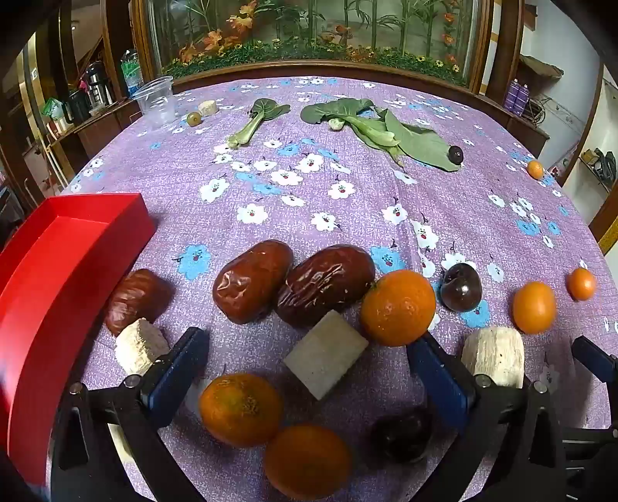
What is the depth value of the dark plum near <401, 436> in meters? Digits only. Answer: 0.068
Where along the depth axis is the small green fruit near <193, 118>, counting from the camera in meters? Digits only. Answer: 0.274
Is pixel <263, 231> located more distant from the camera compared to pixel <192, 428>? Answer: yes
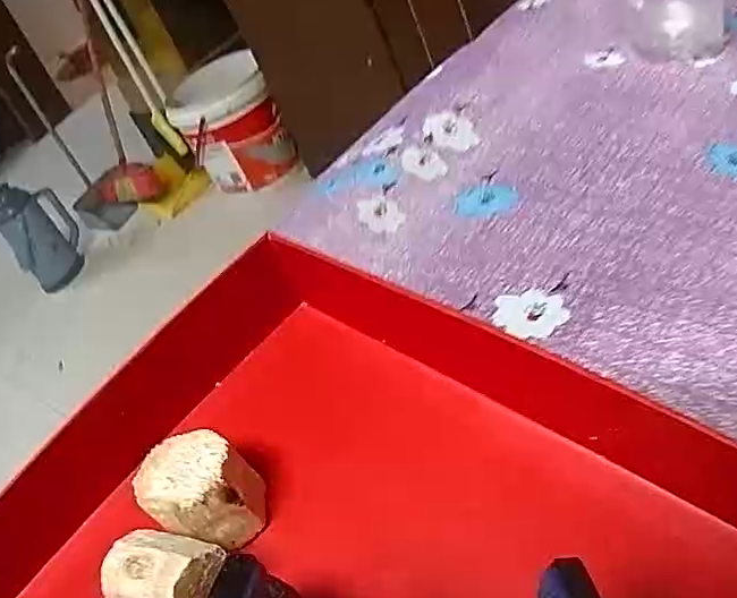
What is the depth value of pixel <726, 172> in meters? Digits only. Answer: 0.248
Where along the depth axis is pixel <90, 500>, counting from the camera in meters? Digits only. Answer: 0.216
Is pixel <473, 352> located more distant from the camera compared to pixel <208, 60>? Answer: no
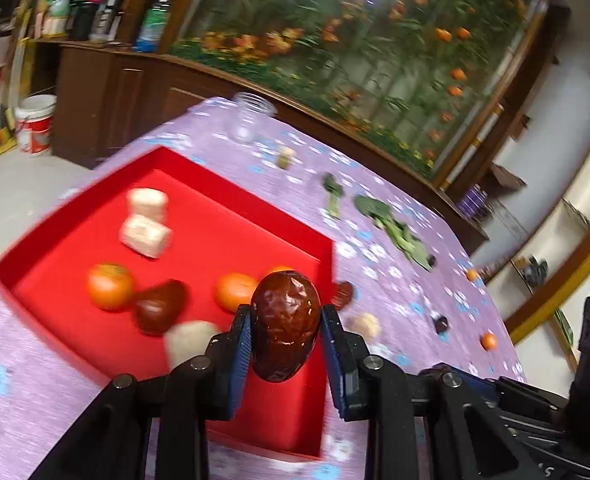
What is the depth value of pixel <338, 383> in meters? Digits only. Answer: 0.075
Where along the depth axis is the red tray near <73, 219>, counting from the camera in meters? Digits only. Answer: 0.157
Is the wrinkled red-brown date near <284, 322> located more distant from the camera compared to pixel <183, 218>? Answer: no
